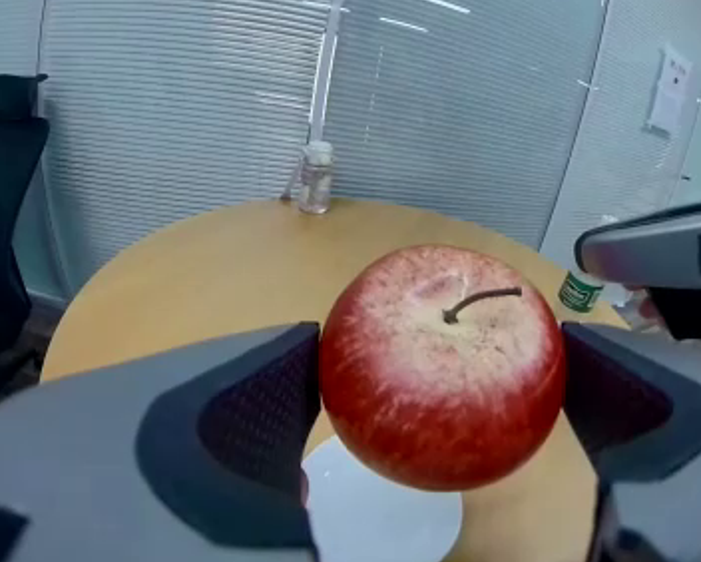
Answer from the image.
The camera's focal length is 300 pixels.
1. Depth-wise, how much farther is the spot at pixel [341, 188] than the spot at pixel [562, 301], in inches? Roughly is fine. Just the number.
23
2. Depth-wise, how much farther is the spot at pixel [516, 120] than the spot at pixel [401, 4], in inches? Roughly is fine. Just the number.
9
3. Depth of the spot at pixel [355, 58] from the viewer, in inches? Roughly is fine. Just the number.
30
4. what depth is the spot at pixel [459, 88] at
[inches] Roughly is fine. Just the number.
32
5. How far does the camera sit from the spot at pixel [232, 108], in inches? Roughly is fine. Just the number.
33
6. The spot at pixel [232, 108] to the spot at pixel [355, 58], how far, in inches? Roughly is fine. Just the number.
16
7. How far is it from the spot at pixel [516, 120] over to the spot at pixel [459, 88], in inches? Roughly is fine. Just the number.
11
